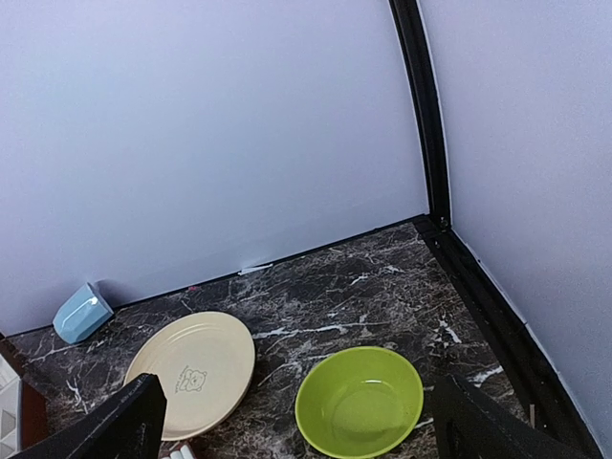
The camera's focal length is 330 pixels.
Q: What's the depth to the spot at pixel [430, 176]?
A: roughly 499 millimetres
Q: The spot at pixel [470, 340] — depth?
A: roughly 312 millimetres
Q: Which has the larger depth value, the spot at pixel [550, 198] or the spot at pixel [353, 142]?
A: the spot at pixel [353, 142]
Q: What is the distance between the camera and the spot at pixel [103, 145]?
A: roughly 449 millimetres
